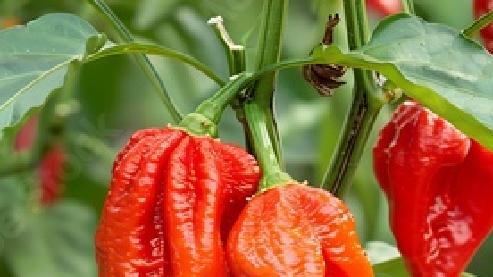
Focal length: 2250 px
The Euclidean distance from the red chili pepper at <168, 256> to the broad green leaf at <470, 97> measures 4 in.
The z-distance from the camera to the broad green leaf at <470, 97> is 21 in.
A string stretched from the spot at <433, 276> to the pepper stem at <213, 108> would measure 3 in.
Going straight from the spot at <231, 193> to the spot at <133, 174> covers 1 in.
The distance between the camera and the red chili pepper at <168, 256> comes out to 23 in.
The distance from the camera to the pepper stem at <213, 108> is 23 in.
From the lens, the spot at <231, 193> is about 23 in away.
